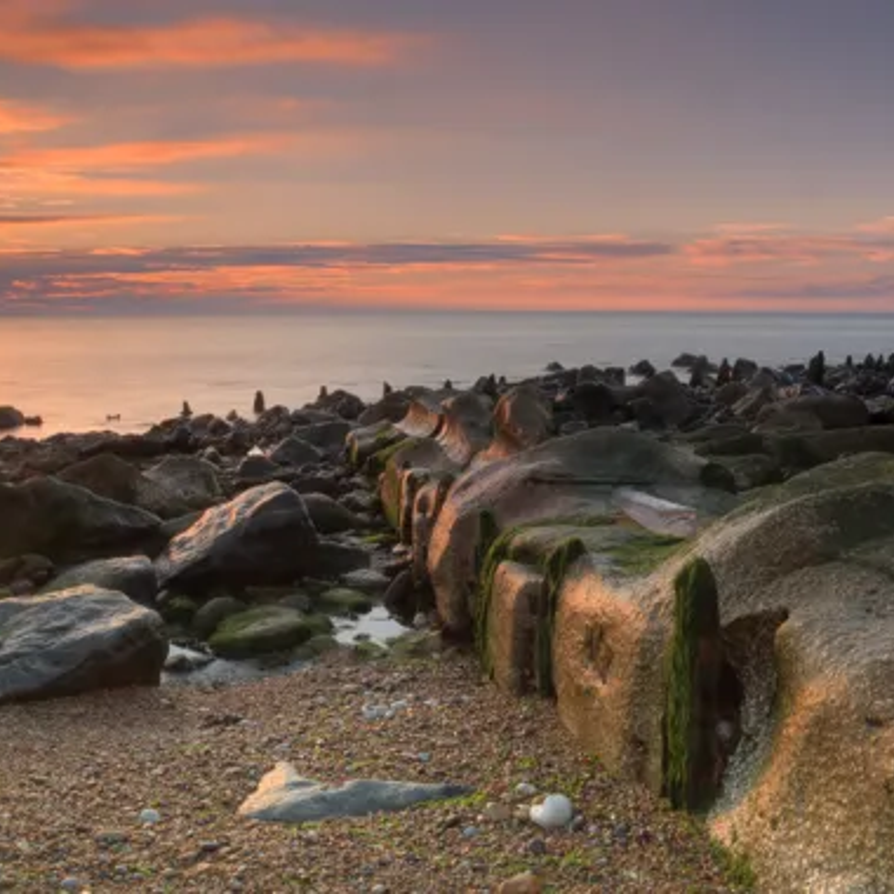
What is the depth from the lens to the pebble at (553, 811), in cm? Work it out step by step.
Opposite edges: (527, 811), (574, 811)
Real size parallel to the image plane ≈ 25.2 cm
Size in the image = 574 - 527 = 47 px
Focal length ≈ 1180 px
Depth = focal length * real size / size in the image = 1180 * 25.2 / 47 = 632.7 cm
